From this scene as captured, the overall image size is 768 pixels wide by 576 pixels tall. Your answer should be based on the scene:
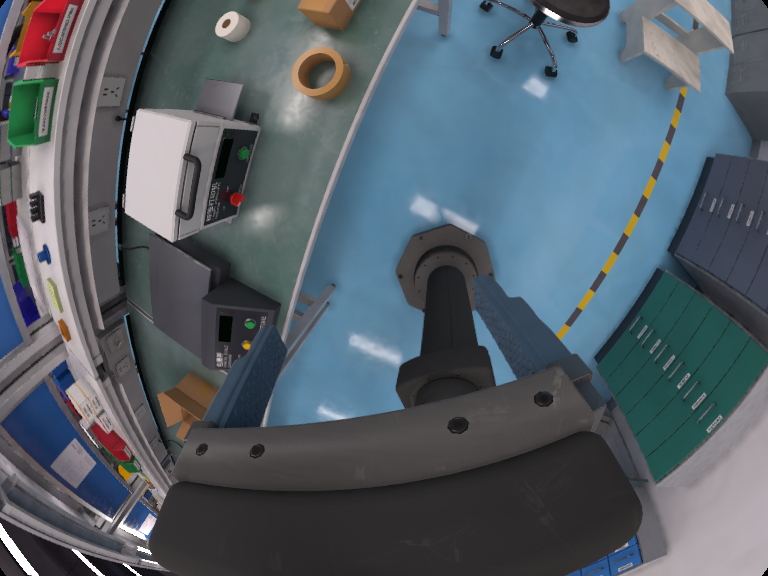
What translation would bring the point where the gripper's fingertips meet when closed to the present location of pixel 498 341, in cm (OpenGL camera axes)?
(5.7, -0.8, 3.4)

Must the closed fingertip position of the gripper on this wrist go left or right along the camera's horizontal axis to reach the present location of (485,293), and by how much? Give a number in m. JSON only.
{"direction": "right", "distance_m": 0.053}

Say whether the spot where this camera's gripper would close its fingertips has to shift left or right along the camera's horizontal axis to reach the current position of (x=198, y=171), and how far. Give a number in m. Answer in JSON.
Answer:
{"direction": "left", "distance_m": 0.283}

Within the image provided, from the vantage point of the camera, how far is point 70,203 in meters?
0.33

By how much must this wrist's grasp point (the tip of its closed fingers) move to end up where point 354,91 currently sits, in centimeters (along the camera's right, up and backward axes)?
(-5.1, 39.4, -30.6)

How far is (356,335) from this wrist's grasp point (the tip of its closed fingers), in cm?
149.0

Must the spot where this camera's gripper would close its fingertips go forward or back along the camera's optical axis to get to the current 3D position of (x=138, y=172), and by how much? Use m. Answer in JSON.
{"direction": "forward", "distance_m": 0.214}

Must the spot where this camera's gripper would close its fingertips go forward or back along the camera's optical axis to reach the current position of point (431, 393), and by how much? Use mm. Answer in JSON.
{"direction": "forward", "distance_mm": 391}

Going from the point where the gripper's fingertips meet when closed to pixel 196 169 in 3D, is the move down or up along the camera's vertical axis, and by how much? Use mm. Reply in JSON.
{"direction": "up", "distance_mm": 200}

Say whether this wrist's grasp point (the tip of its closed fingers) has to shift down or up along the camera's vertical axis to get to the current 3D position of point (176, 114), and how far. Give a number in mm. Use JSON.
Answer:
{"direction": "up", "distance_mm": 323}

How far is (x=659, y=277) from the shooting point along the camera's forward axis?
3.509 feet

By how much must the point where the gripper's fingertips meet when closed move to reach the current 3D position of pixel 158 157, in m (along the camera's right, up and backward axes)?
(-0.383, 0.241, -0.196)

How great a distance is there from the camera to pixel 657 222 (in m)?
1.01

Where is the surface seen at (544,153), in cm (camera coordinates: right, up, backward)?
(71.8, 60.2, -104.6)

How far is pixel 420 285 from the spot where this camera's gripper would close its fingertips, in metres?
1.13

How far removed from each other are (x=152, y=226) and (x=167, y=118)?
204 mm

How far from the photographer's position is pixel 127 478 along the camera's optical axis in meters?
1.18

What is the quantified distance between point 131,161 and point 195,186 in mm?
205

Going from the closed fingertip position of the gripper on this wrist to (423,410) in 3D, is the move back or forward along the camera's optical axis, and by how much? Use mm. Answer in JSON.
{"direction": "back", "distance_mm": 91}

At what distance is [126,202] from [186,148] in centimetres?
22.4
